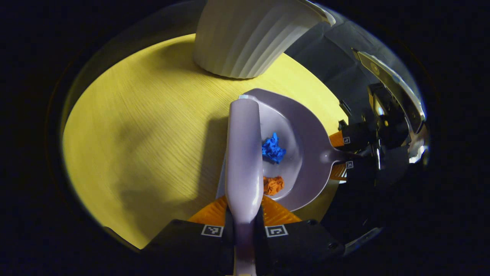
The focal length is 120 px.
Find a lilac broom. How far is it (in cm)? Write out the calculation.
Position in the image: (243, 153)
Edge pixels: (224, 187), (263, 187)
Size in pixels = 263 - 224 = 39 px
Real size ≈ 3.5 cm
Depth = focal length * real size / size in pixels = 120 * 3.5 / 39 = 10.8 cm
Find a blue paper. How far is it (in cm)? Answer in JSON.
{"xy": [273, 148], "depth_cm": 18.7}
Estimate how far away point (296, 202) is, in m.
0.153
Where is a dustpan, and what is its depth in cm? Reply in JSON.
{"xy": [306, 134], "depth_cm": 21.5}
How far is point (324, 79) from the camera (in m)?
0.617
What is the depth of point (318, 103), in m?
0.303
